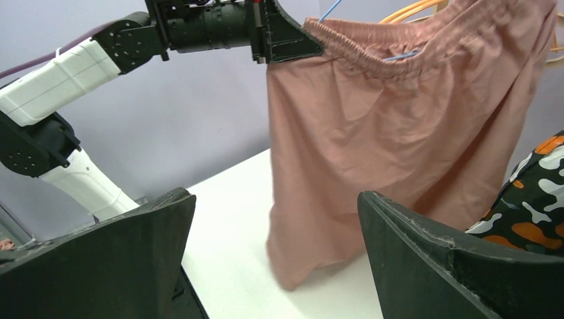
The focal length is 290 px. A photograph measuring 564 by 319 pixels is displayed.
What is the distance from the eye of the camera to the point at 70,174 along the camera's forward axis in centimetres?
46.3

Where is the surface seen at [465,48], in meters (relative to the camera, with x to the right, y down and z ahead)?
(0.249, -0.147, 0.380)

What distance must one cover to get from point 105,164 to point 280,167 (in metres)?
0.569

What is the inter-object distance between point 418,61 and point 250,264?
529 millimetres

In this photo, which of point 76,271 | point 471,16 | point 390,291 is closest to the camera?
point 76,271

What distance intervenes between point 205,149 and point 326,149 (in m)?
0.585

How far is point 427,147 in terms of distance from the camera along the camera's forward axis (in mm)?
449

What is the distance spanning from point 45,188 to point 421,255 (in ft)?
2.962

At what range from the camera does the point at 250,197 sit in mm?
843

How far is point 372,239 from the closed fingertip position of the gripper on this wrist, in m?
0.052

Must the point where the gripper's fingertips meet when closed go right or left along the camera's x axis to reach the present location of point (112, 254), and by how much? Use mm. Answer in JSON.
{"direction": "left", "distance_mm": 43}

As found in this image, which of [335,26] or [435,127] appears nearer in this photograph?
[335,26]

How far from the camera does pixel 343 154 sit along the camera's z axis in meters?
0.455

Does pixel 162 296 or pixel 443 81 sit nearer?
pixel 162 296

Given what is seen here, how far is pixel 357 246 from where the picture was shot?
1.931 ft

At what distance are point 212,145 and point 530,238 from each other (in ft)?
2.697

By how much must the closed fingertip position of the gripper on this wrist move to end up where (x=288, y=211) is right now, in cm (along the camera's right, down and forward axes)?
(1.7, 7.2, 34.2)

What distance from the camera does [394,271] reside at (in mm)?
103

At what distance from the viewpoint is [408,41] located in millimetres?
393

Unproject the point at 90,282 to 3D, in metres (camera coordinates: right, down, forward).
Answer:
(-0.045, 0.030, 0.068)

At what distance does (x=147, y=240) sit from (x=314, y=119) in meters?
0.360

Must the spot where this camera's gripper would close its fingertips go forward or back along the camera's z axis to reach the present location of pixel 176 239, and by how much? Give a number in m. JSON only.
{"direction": "back", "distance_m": 0.026}

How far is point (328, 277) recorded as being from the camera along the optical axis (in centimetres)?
60.8

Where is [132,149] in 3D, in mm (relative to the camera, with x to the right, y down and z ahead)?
(-412, -25, 801)

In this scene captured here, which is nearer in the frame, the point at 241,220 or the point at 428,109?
the point at 428,109

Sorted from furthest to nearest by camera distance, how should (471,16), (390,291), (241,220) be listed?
(241,220), (471,16), (390,291)

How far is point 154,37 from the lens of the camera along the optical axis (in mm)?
354
